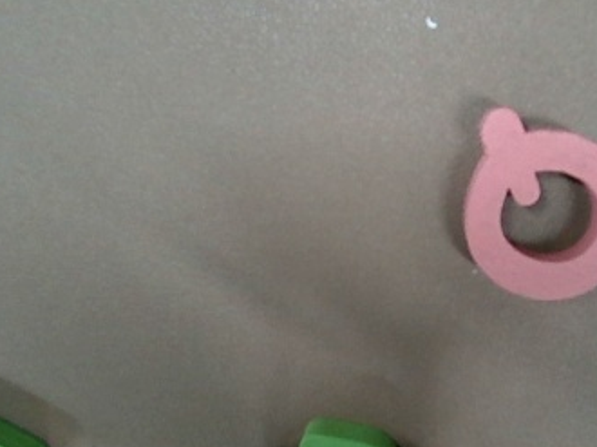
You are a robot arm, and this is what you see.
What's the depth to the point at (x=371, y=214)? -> 14.3 centimetres
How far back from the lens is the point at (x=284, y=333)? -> 15.2 centimetres
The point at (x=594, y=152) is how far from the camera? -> 12.5 centimetres
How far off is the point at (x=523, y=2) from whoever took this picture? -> 12.9 centimetres
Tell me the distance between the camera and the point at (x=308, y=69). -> 14.0 centimetres
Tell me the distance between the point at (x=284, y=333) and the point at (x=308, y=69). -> 5.5 centimetres
